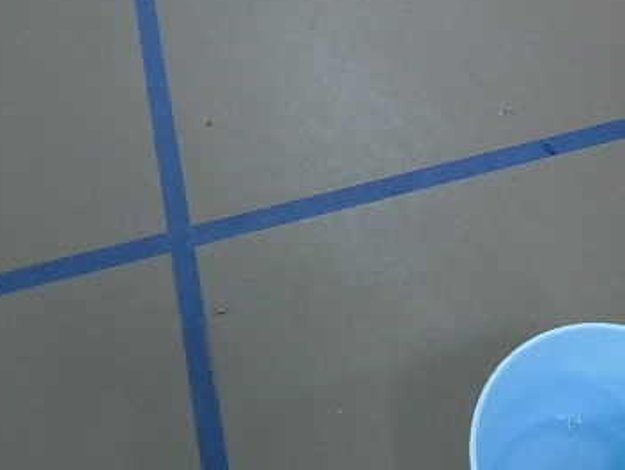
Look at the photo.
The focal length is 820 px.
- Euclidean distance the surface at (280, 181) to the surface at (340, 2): 11 centimeters
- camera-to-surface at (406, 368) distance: 32 centimeters
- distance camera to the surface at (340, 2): 41 centimeters
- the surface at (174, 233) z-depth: 36 centimeters
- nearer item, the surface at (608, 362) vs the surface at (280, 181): the surface at (608, 362)
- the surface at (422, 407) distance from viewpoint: 31 centimeters
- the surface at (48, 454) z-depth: 32 centimeters
